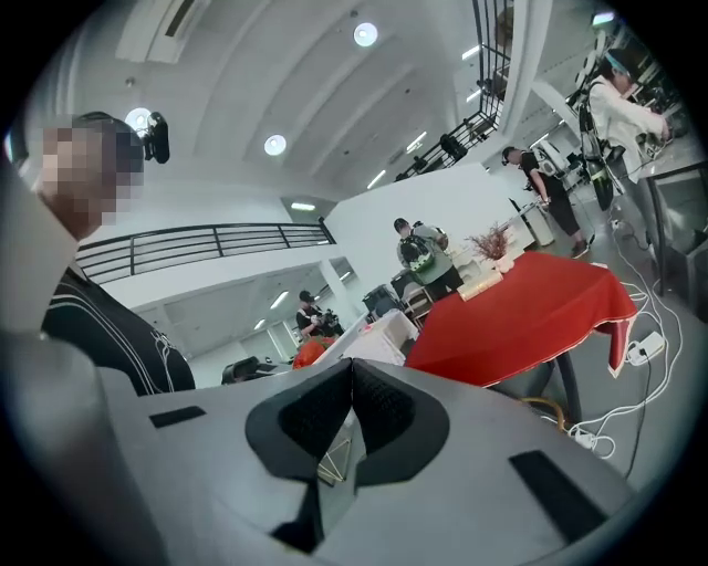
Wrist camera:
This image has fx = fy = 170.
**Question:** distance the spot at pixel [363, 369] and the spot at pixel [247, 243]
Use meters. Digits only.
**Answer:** 3.66

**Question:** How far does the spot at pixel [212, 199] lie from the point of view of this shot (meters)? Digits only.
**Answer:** 2.83

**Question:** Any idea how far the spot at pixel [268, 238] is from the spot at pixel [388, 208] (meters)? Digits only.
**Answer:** 2.76

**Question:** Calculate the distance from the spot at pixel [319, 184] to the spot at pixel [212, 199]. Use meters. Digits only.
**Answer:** 3.68

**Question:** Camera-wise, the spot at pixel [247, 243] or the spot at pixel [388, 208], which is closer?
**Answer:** spot at pixel [247, 243]

